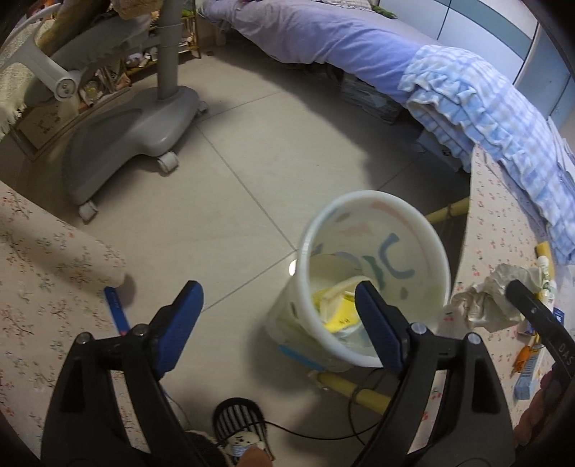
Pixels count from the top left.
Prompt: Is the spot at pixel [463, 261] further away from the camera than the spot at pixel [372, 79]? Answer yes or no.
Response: No.

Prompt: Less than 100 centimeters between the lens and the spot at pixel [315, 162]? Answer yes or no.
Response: Yes.

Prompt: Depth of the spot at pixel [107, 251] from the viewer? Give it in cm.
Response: It's 32.0 centimeters away.

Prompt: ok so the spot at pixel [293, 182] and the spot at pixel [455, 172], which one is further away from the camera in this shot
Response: The spot at pixel [455, 172] lies farther out.

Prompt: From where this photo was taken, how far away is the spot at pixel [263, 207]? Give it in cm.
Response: The spot at pixel [263, 207] sits about 57.1 centimeters away.

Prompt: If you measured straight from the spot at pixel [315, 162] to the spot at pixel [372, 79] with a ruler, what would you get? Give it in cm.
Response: Just about 33.4 centimeters.

